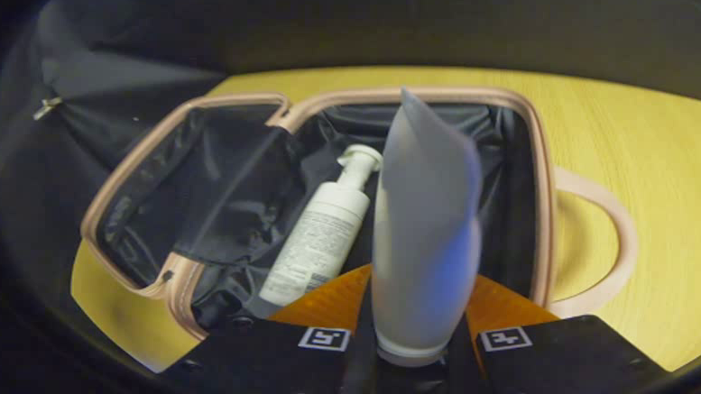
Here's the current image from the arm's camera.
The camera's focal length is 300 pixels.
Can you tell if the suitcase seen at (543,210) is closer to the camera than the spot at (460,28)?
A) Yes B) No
A
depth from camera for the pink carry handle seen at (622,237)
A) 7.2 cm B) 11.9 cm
B
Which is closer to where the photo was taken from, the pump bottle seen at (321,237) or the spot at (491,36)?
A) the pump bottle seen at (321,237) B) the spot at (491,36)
A
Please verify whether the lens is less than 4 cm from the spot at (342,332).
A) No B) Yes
A
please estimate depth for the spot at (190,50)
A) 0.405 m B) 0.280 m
A
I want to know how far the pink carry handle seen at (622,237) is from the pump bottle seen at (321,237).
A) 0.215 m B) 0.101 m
A
